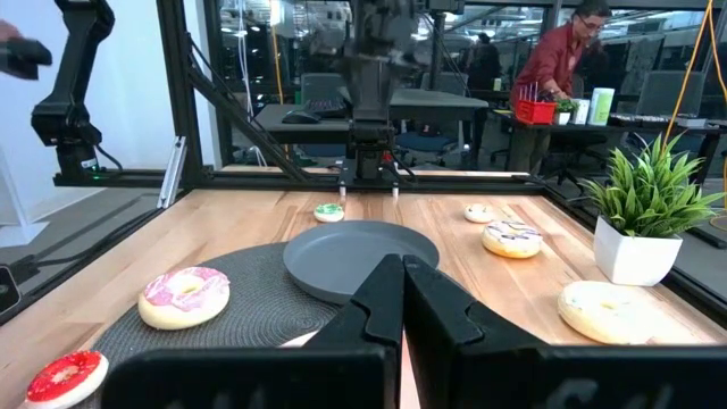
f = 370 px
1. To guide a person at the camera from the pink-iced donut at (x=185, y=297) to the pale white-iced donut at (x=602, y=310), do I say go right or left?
right
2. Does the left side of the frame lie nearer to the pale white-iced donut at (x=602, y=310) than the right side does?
no
